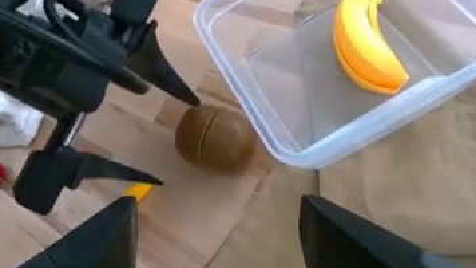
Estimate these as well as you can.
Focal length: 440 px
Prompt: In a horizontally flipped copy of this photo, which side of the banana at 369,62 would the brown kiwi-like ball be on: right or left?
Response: right

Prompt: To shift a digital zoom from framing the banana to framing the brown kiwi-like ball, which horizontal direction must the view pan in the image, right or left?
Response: left

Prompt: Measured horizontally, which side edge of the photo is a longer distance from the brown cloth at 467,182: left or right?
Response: left

